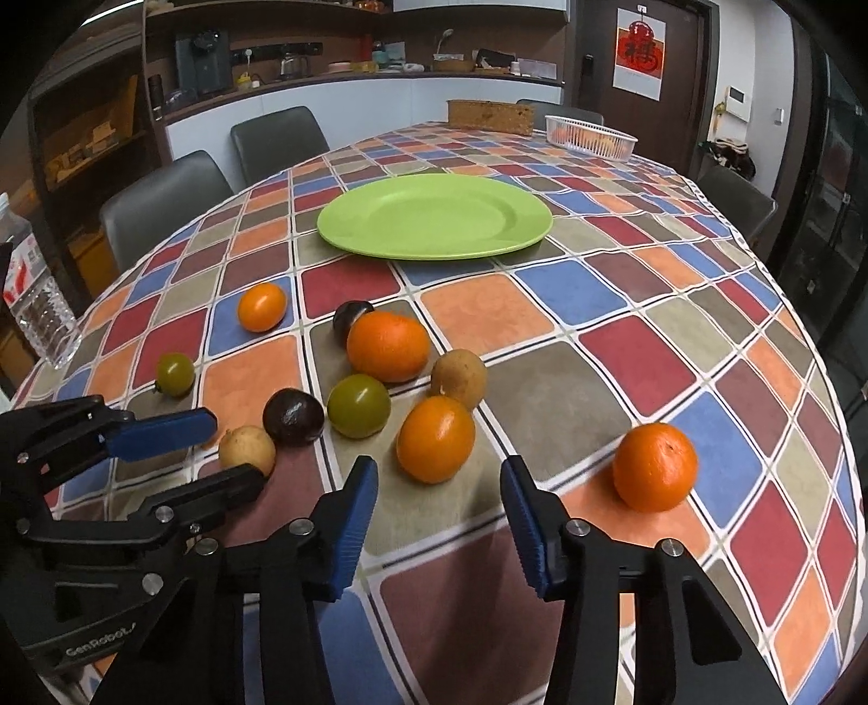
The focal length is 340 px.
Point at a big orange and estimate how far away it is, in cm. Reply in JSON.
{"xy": [388, 346], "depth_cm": 14.3}
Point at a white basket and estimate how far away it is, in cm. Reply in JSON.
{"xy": [590, 137], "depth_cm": 60.9}
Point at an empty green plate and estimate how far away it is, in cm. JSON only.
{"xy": [434, 217], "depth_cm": 29.3}
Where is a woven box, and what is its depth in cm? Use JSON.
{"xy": [491, 117], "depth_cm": 73.7}
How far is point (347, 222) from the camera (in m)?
0.28
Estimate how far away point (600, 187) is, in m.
0.42
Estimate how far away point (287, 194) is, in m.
0.40
